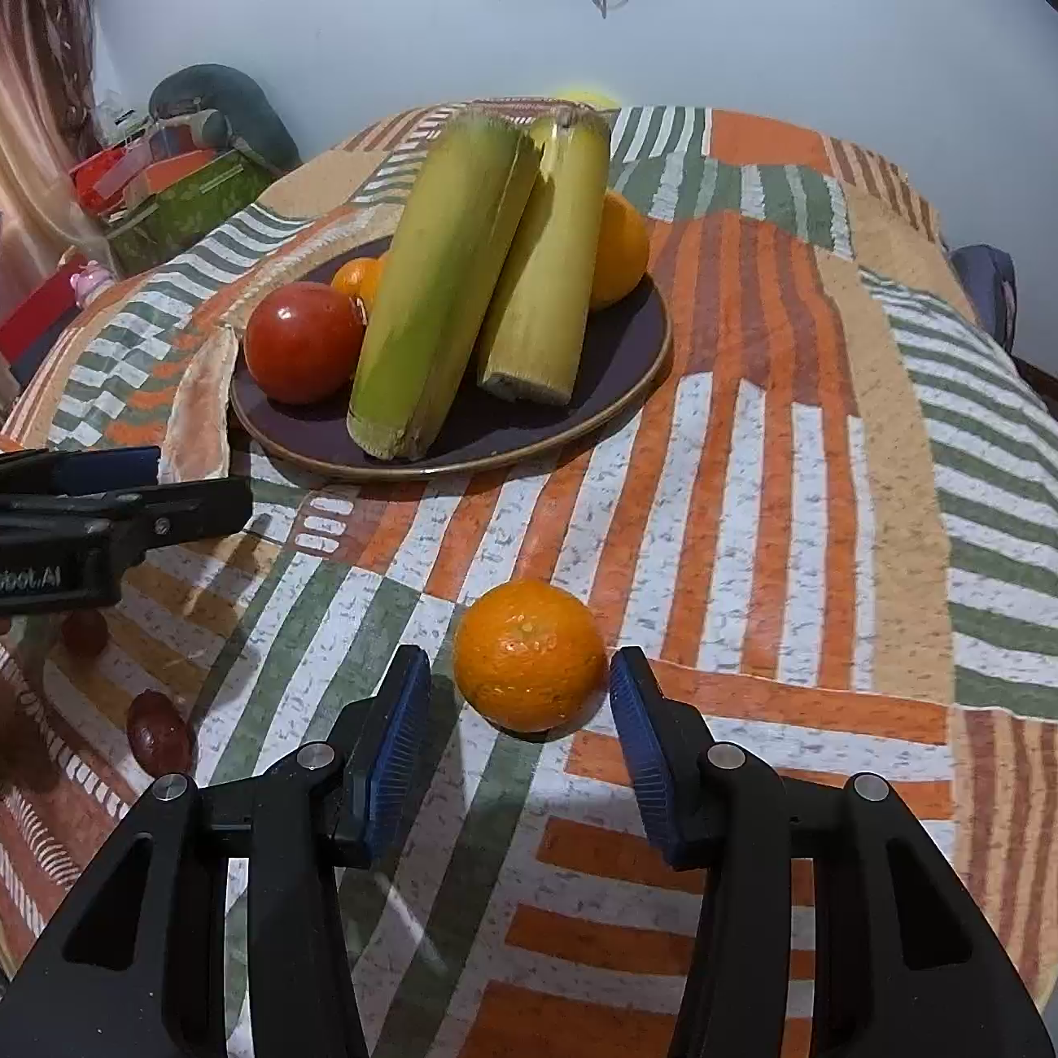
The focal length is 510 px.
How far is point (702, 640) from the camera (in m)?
0.135
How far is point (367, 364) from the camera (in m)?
0.142
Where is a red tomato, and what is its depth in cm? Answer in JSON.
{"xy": [299, 341], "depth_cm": 16.0}
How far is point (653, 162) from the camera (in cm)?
32.1
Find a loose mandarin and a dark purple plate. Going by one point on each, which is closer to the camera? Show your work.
Loose mandarin: pixel (528, 653), depth ~ 11.0 cm
Dark purple plate: pixel (613, 383), depth ~ 16.9 cm
Comparison: 11.0 < 16.9
Closer to the camera: loose mandarin
